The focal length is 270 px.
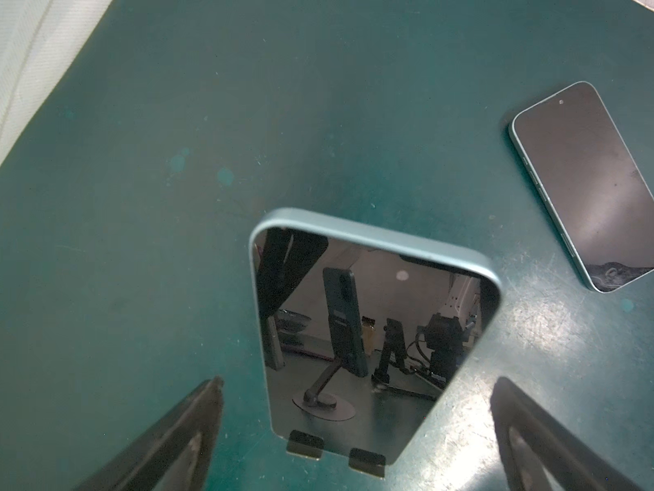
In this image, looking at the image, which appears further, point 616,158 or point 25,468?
point 25,468

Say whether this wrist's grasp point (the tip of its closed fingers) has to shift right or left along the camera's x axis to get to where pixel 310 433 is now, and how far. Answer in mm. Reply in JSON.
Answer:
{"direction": "left", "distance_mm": 18}

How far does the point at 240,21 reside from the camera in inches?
9.97

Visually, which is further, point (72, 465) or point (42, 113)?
point (42, 113)

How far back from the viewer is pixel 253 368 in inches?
9.31

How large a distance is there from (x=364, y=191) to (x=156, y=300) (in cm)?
19.8

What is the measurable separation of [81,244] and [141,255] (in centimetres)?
5.6

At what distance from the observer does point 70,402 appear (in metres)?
0.258

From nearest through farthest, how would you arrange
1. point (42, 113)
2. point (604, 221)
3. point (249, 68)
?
point (604, 221) < point (249, 68) < point (42, 113)

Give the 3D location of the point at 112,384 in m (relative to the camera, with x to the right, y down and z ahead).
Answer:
(-0.179, 0.108, 0.254)

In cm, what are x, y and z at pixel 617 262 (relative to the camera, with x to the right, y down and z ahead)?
(22.4, 1.3, 19.1)

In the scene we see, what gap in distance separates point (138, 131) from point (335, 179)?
18.4 cm

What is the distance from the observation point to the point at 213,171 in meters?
0.250

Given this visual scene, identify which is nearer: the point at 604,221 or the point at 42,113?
the point at 604,221

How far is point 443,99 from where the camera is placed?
22.2 centimetres

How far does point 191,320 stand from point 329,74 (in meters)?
0.230

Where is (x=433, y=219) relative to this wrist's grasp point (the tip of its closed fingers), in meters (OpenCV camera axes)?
(0.079, -0.068, 0.124)

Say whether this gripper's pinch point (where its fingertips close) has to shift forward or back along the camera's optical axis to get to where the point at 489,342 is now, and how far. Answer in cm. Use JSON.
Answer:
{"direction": "forward", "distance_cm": 11.3}

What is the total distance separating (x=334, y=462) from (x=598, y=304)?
23.8 cm

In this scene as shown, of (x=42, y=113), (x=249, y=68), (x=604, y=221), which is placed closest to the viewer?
(x=604, y=221)

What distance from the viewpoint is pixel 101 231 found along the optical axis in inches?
10.33

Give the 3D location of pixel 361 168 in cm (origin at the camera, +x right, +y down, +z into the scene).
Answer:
(3.1, -6.1, 23.0)

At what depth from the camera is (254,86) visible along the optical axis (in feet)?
0.814

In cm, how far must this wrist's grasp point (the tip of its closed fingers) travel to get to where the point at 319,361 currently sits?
3.3

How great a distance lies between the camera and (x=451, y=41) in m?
0.224

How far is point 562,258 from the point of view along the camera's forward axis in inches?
7.97

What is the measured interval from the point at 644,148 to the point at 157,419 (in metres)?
0.450
